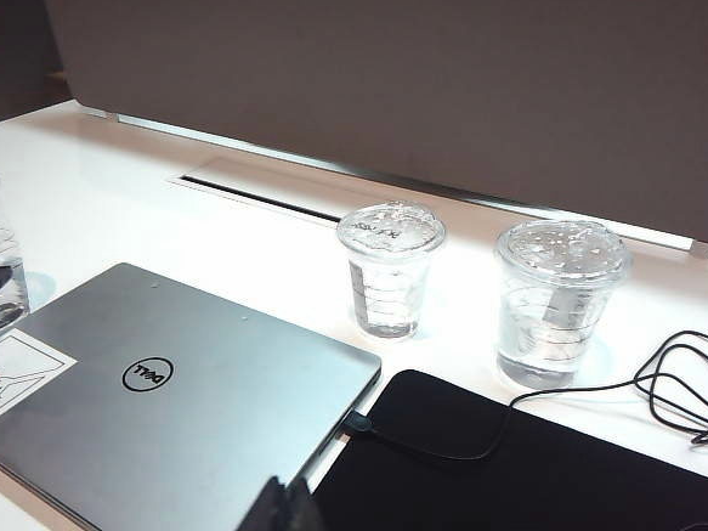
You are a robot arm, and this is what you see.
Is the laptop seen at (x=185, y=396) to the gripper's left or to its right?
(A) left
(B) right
A
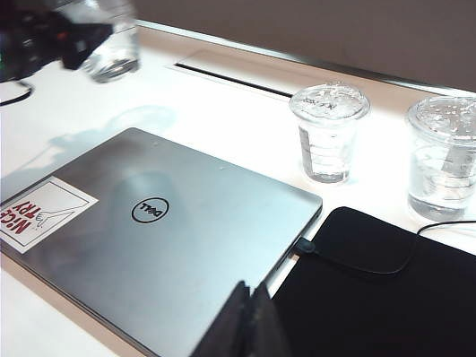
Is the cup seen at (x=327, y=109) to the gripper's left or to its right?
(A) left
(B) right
B
